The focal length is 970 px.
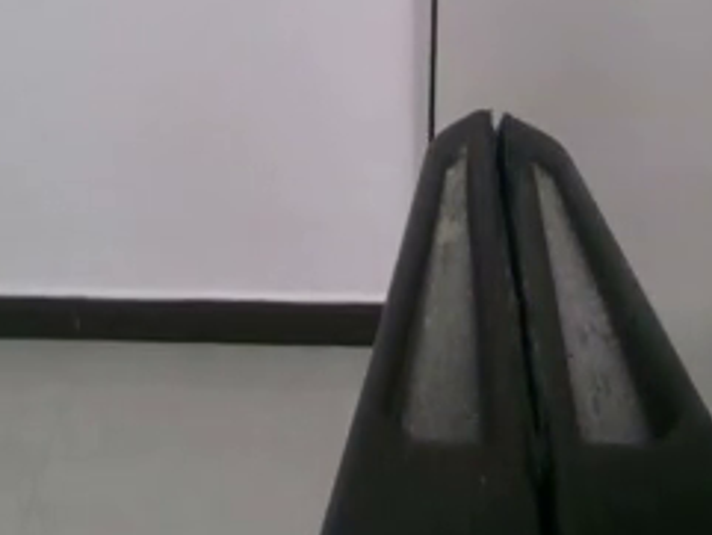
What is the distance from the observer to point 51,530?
3.277 ft

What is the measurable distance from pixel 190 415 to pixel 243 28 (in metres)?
0.45

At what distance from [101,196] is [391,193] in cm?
29.5

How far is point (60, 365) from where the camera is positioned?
3.706ft

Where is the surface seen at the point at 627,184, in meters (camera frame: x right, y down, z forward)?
(0.169, -0.052, 0.588)

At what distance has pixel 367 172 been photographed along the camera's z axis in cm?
95.5

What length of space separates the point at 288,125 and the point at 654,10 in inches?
18.65

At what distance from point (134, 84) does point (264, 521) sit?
17.63 inches

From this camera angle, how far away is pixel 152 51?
33.94 inches

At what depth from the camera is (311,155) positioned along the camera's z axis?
94.2 centimetres

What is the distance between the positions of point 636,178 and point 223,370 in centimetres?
64.2

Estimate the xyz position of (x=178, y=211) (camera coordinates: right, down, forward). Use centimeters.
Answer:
(-18.1, -5.9, 100.6)

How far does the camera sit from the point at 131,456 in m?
1.05

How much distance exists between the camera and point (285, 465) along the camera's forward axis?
1.04 m

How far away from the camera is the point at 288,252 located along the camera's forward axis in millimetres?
1041

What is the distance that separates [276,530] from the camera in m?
0.99

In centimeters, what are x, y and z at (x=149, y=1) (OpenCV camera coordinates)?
(-17.7, -22.9, 82.6)
